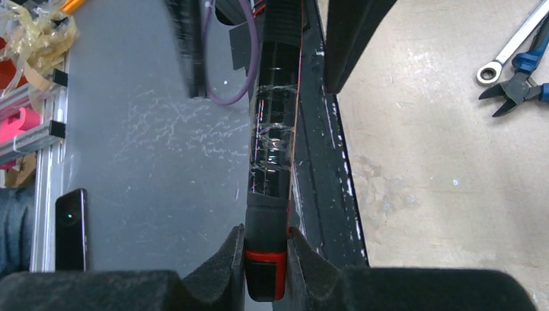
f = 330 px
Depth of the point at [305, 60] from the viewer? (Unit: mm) About 411 mm
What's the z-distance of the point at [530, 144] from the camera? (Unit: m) About 0.294 m
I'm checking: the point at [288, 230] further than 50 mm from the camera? Yes
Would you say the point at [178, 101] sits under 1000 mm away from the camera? Yes
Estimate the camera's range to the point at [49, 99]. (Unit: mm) About 674 mm
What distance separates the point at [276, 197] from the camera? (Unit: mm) About 120 mm
